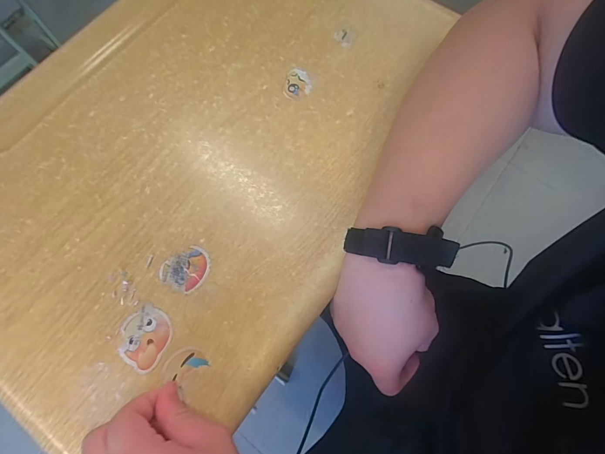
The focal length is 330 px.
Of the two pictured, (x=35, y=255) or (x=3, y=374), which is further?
(x=35, y=255)

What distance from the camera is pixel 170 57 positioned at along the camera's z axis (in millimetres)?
364

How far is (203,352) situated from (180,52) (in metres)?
0.319

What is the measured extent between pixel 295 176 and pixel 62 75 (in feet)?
0.939

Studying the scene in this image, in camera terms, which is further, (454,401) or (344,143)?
(454,401)

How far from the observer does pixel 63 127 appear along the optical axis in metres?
0.339

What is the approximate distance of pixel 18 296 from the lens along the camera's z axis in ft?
0.940

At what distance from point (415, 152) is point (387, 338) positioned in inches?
5.82

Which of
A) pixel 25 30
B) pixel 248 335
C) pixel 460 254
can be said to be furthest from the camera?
pixel 25 30

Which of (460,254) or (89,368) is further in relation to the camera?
(460,254)

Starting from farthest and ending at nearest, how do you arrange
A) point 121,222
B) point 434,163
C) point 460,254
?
point 460,254
point 121,222
point 434,163

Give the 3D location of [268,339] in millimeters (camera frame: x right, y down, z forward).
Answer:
(-28, 93, 271)

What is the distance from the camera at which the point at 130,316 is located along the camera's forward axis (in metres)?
0.279

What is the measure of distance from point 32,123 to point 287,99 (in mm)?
268

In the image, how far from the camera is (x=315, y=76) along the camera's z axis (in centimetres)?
35.6

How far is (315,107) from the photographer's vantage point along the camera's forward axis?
34.2 cm

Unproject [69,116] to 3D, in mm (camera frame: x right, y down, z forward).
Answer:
(-245, -116, 343)

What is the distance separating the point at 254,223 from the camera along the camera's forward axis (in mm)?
301

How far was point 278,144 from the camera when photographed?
328mm

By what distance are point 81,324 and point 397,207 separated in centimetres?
27.8

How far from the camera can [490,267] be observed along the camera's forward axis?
0.745 m

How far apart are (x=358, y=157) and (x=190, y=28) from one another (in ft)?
0.820

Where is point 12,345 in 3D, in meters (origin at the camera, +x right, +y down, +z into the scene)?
(-0.241, 0.099, 0.272)
